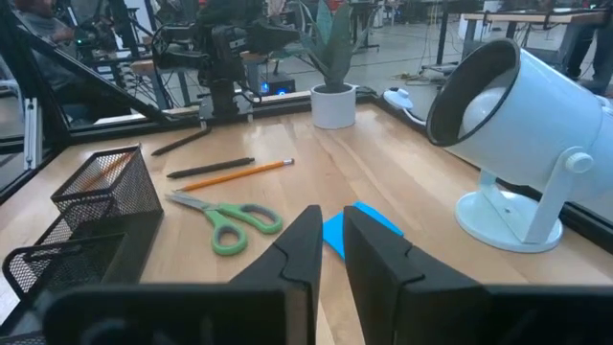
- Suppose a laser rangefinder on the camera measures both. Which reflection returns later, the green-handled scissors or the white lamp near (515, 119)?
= the green-handled scissors
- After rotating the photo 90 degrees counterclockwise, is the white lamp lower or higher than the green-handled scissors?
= higher
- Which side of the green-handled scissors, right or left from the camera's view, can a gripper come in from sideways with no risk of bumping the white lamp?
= left
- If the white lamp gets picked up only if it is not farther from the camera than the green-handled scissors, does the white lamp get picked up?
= yes
